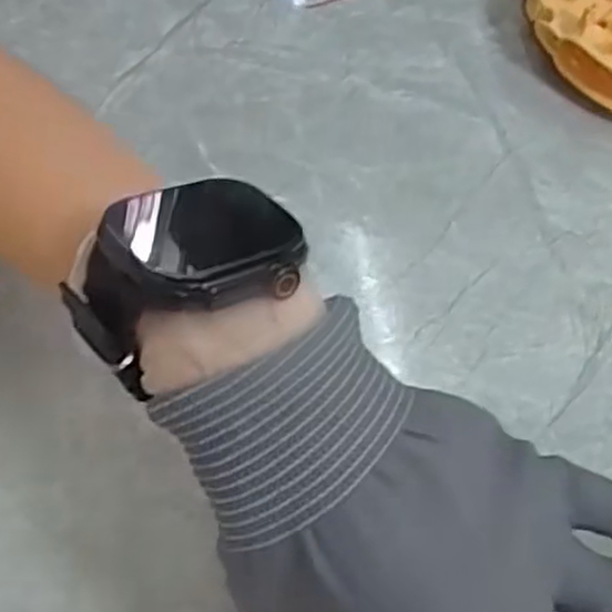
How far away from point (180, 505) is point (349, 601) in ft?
0.43

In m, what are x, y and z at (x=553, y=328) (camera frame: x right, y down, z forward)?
(0.105, 0.010, 0.319)

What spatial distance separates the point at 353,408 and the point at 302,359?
0.02m

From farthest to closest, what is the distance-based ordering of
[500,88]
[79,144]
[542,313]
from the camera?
[500,88]
[542,313]
[79,144]

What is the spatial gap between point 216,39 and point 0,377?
0.627 ft

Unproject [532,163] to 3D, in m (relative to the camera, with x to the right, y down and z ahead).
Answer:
(0.106, -0.066, 0.350)

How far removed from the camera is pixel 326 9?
1.304 ft

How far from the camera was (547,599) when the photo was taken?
7.72 inches

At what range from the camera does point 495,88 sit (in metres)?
0.37

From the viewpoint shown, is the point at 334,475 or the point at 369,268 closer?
the point at 334,475

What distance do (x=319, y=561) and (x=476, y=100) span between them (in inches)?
10.09

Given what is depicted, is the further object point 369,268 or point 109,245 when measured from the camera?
point 369,268

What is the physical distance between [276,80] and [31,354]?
0.17 metres

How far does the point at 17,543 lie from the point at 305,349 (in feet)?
0.57

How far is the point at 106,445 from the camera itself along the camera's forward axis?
31.5 cm

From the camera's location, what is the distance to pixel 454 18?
0.39 metres

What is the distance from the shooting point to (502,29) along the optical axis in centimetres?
38.6

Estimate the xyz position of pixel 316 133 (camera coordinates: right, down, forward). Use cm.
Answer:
(0.6, -8.2, 36.8)

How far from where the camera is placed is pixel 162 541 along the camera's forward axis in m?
0.30

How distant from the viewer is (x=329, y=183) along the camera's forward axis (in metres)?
0.36

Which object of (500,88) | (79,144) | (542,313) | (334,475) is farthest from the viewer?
(500,88)

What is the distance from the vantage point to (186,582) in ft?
0.96

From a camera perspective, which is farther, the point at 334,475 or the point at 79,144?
the point at 79,144
